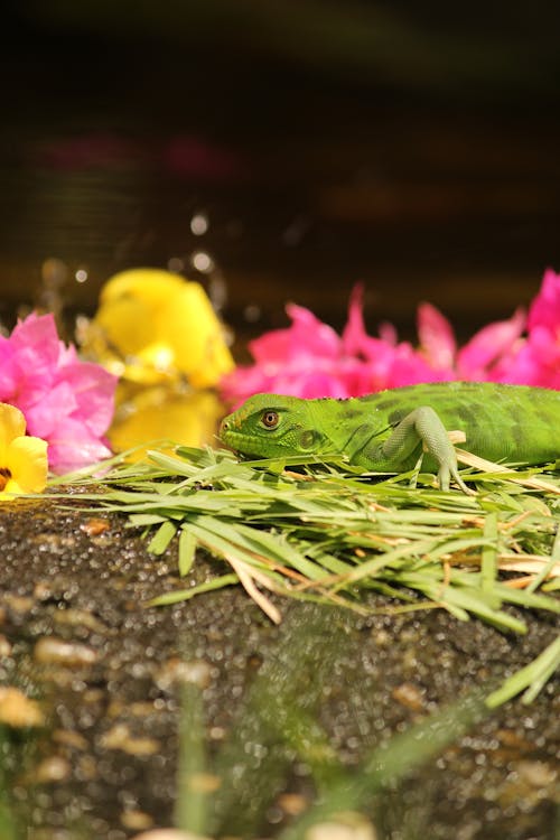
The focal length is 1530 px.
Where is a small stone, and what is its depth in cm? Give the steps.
Position in the image: (63, 653)
Edges: (35, 649), (96, 658)
Apparent size = √((96 - 35)² + (658 - 649)²) = 62 px
Physical size ≈ 1.5 cm
Distance from the camera = focal length · physical size / apparent size = 1530 · 1.5 / 62 = 37.0 cm
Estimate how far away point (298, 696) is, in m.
0.37
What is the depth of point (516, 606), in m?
0.38
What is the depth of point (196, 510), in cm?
40.0
